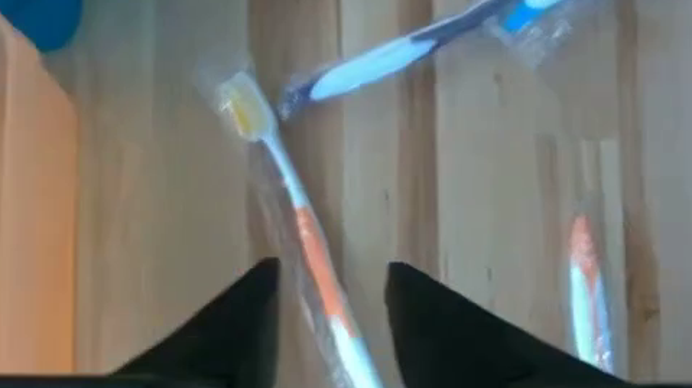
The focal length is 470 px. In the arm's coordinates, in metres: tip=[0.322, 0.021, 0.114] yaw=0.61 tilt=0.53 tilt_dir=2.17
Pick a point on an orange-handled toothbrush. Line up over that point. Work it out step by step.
Orange-handled toothbrush: at (312, 257)
Spot straight below the gripper: (315, 293)
Gap right in the picture ≈ -0.002 m
Gap up in the picture ≈ 0.017 m
Picture right, in the arm's axes = (cos(yaw), sin(yaw)) = (cos(0.61), sin(0.61)) = (0.820, 0.573)
Picture up, in the arm's axes = (-sin(yaw), cos(yaw)) = (-0.573, 0.820)
Move = gap right * picture right + gap up * picture up = -0.002 * (0.820, 0.573) + 0.017 * (-0.573, 0.820) = (-0.011, 0.013) m
New position = tip + move = (0.322, 0.021) + (-0.011, 0.013) = (0.311, 0.034) m
Length of the move = sqrt((-0.011)^2 + 0.013^2) = 0.017 m
Lined up already (within 0.02 m)? 0.017 < 0.02, so yes
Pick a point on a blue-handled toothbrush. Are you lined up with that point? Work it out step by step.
Blue-handled toothbrush: at (463, 32)
Spot straight below the gripper: (315, 293)
Gap right in the picture ≈ 0.072 m
Gap up in the picture ≈ 0.123 m
Picture right, in the arm's axes = (cos(yaw), sin(yaw)) = (cos(0.61), sin(0.61)) = (0.820, 0.573)
Picture up, in the arm's axes = (-sin(yaw), cos(yaw)) = (-0.573, 0.820)
Move = gap right * picture right + gap up * picture up = 0.072 * (0.820, 0.573) + 0.123 * (-0.573, 0.820) = (-0.011, 0.142) m
New position = tip + move = (0.322, 0.021) + (-0.011, 0.142) = (0.311, 0.163) m
Length of the move = sqrt((-0.011)^2 + 0.142^2) = 0.142 m
Lined up (within 0.02 m)? 0.142 >= 0.02, so no
